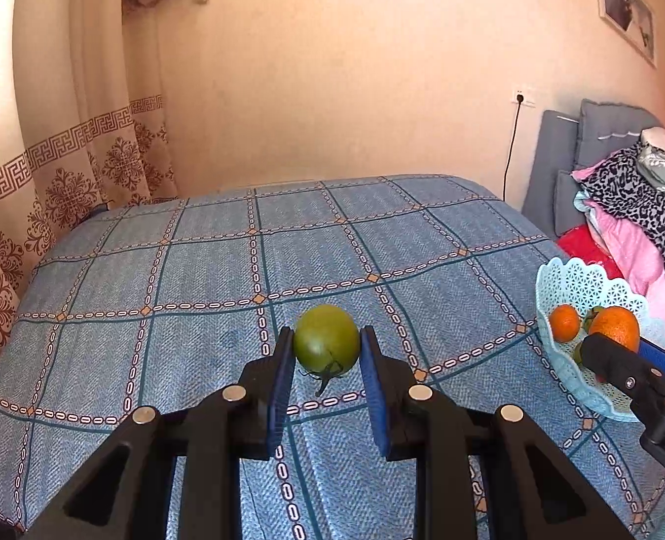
How much further from the lens than the basket seen at (572, 278) is the point at (556, 180), in millimetres? If something is missing from the image, reply "missing".
approx. 884 mm

Locate a green tomato with one point. If something is missing from the image, reply "missing".
(326, 337)

Is the distance from the camera to the point at (206, 73) greater than the distance to the blue checked bedspread seen at (182, 288)? If something is missing from the image, reply "missing".
yes

